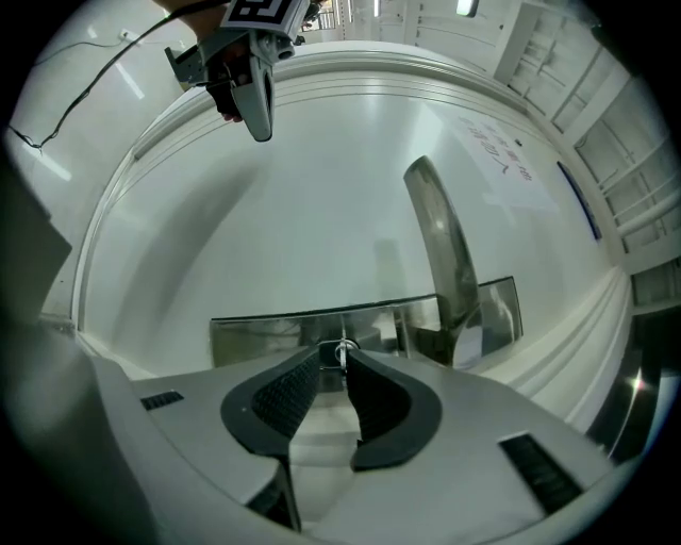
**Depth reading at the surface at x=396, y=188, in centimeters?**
17.1 cm

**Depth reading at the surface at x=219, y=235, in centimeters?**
16.9 cm

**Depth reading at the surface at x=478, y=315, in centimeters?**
6.7 cm

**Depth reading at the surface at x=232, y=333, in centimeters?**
13.4 cm

